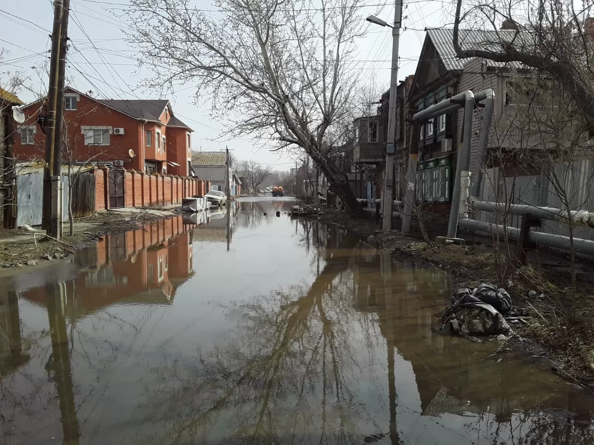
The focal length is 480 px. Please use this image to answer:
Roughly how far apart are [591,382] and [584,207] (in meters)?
6.31

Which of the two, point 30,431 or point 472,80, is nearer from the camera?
point 30,431

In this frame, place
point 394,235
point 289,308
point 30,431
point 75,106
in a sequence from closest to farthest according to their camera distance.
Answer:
point 30,431, point 289,308, point 394,235, point 75,106

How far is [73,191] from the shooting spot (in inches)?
814

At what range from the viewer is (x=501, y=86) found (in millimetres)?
16750

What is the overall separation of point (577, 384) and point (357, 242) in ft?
39.7

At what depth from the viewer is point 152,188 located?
33.6m

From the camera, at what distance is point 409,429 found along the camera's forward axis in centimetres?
358

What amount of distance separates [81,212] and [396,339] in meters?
19.2

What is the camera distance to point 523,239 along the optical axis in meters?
8.57

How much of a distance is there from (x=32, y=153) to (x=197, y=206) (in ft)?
48.6

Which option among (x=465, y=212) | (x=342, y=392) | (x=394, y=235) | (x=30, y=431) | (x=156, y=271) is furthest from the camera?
(x=394, y=235)

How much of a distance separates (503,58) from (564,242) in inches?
127

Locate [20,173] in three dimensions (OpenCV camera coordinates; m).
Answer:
(-9.30, -1.65, 16.14)

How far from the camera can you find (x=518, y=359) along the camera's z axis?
16.4 ft

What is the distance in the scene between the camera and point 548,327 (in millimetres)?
5531

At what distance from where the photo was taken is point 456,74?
19797mm

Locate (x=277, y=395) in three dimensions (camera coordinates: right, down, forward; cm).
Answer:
(-16, 148, 410)

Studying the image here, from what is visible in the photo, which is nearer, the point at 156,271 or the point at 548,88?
the point at 548,88

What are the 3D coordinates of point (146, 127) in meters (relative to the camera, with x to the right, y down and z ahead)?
(-13.10, -8.30, 41.72)

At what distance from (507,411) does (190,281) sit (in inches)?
255

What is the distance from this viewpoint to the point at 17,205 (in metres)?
14.3

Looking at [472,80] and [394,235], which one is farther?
[472,80]
